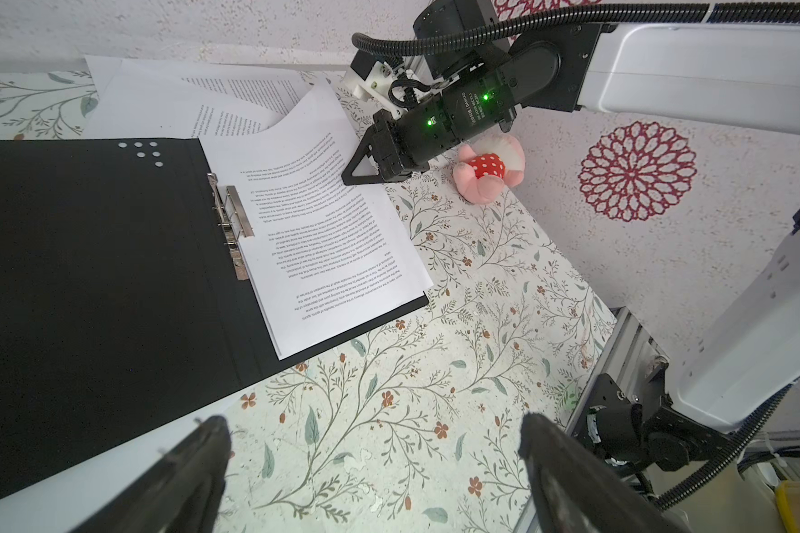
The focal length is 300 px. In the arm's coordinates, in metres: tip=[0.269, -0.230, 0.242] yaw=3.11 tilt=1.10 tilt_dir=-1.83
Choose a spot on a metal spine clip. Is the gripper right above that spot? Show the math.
Metal spine clip: at (226, 219)
Where the gripper would land: (275, 461)
Error right in the image ≈ -0.097 m
Error up in the image ≈ 0.230 m
Image right, in the arm's axes = (cos(yaw), sin(yaw)) = (cos(3.11), sin(3.11)) = (-1.000, 0.032)
Image up, in the arm's axes = (-sin(yaw), cos(yaw)) = (-0.032, -1.000)
Move = error right × image right + error up × image up = -0.097 × (-1.000, 0.032) + 0.230 × (-0.032, -1.000) = (0.090, -0.233) m
Goal = tip + move = (0.269, -0.230) + (0.090, -0.233) = (0.359, -0.463) m
Distance to move = √(0.090² + (-0.233)²) = 0.250 m
Lined up (within 0.02 m)? 0.250 ≥ 0.02, so no
